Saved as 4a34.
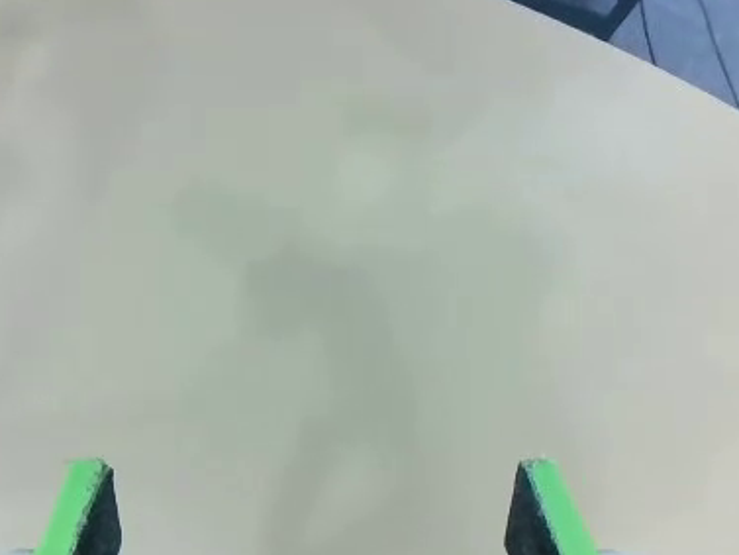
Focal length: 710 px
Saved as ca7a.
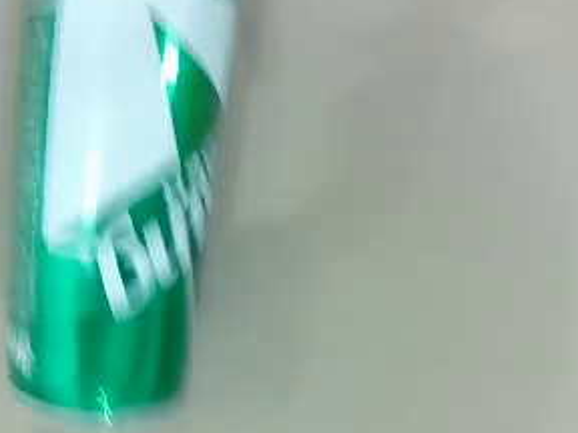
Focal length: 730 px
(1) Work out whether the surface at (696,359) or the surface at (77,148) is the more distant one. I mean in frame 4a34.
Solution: The surface at (696,359).
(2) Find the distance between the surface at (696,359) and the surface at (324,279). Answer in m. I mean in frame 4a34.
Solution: Approximately 0.277 m.
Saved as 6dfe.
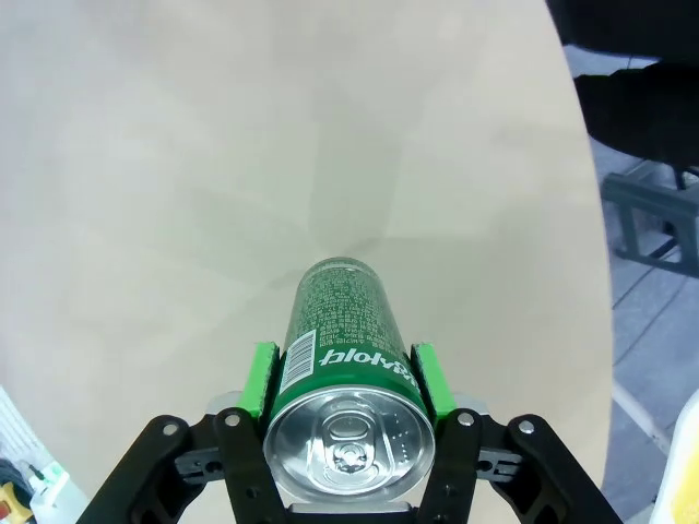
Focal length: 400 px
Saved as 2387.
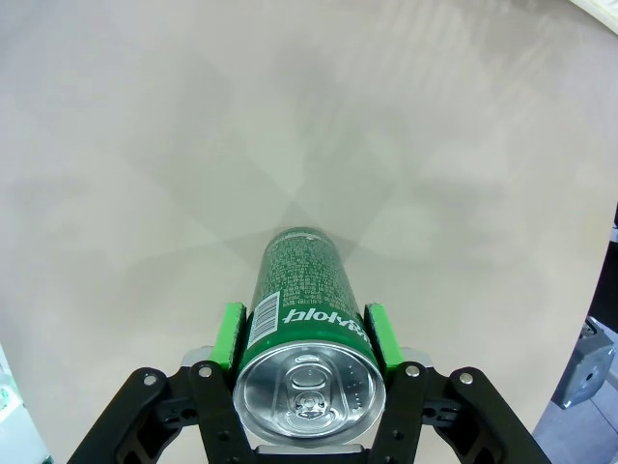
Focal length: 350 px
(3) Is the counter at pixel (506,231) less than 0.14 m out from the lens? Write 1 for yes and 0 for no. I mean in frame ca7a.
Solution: 0
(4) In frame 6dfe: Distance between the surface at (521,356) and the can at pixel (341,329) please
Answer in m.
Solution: Approximately 0.230 m.
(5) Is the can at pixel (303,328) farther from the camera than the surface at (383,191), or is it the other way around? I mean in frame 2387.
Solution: The surface at (383,191).
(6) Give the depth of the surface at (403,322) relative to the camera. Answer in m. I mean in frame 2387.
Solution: Approximately 0.246 m.
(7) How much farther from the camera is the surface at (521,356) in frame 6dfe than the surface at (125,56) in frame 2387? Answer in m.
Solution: 0.119 m.
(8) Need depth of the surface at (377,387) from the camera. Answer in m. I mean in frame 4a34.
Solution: Approximately 0.415 m.
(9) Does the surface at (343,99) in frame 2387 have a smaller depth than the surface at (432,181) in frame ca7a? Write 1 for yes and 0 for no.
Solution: 1
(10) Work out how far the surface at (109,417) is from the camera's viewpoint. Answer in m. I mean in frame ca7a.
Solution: Approximately 0.174 m.
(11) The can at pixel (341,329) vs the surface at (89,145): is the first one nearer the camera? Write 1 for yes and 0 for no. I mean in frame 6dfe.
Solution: 1
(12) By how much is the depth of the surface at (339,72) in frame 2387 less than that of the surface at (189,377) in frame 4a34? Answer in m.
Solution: 0.194 m.
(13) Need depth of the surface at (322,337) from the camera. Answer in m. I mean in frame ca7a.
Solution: Approximately 0.241 m.
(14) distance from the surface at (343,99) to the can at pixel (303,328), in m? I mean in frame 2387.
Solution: Approximately 0.149 m.
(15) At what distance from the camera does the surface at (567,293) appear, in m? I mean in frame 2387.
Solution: Approximately 0.253 m.
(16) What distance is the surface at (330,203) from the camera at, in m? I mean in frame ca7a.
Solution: Approximately 0.230 m.
